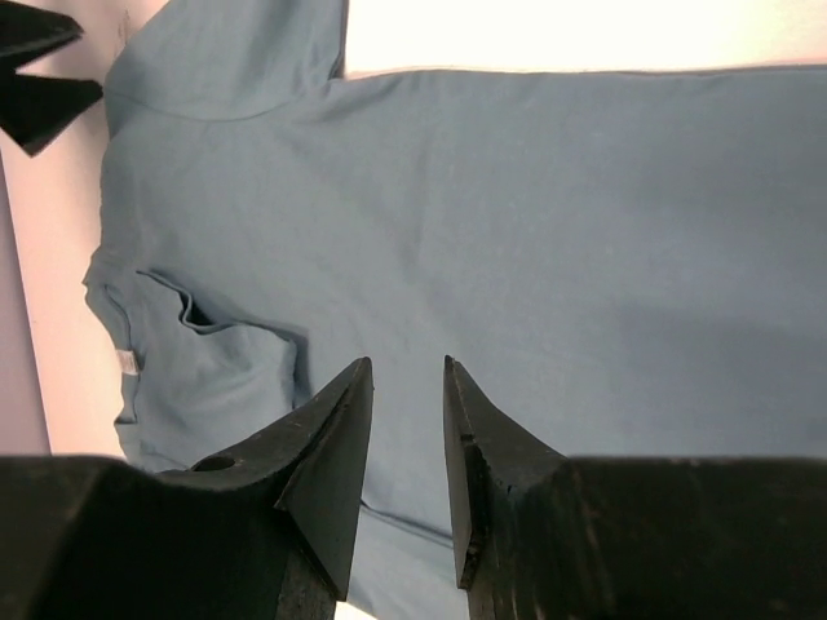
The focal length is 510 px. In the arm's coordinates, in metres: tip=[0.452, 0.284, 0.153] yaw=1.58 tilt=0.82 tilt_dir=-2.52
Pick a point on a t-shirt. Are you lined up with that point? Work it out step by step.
T-shirt: pixel (604, 238)
Going straight down, the gripper lands at: (553, 292)
Gap right in the image ≈ 0.022 m
Gap up in the image ≈ 0.029 m
Image right, in the arm's axes = (cos(yaw), sin(yaw)) = (cos(1.58), sin(1.58)) = (-0.009, 1.000)
Image up, in the arm's axes = (-sin(yaw), cos(yaw)) = (-1.000, -0.009)
Move = gap right × image right + gap up × image up = 0.022 × (-0.009, 1.000) + 0.029 × (-1.000, -0.009) = (-0.029, 0.022) m
Target = tip + move = (0.452, 0.284) + (-0.029, 0.022) = (0.423, 0.306) m
Length of the move = √((-0.029)² + 0.022²) = 0.036 m
Lined up (within 0.02 m)? 0.036 ≥ 0.02, so no
